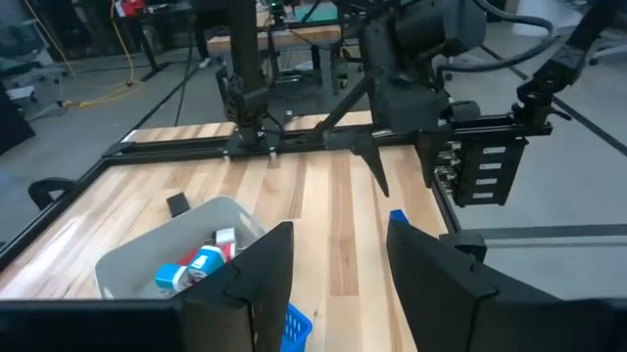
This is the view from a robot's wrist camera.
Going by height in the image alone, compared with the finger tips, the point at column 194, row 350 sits lower.
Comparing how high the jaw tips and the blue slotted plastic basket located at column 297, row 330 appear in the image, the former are higher.
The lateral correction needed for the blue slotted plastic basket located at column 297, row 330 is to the left.
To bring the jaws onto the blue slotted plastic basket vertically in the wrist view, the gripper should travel 225 millimetres down.
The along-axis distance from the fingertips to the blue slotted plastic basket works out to 177 millimetres.
